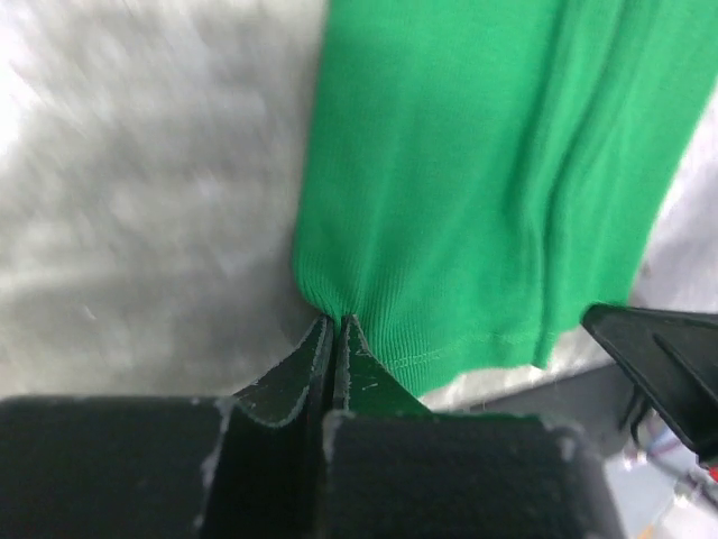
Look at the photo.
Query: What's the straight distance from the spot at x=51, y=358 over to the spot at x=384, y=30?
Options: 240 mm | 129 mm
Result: 129 mm
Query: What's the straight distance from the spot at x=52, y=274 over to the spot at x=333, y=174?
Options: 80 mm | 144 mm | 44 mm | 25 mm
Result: 80 mm
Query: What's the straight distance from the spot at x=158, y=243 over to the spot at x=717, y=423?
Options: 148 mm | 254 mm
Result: 254 mm
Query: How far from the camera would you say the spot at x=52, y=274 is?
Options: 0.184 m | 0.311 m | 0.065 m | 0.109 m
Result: 0.109 m
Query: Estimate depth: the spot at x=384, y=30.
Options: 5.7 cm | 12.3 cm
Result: 12.3 cm
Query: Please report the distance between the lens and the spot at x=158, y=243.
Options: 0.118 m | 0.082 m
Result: 0.118 m
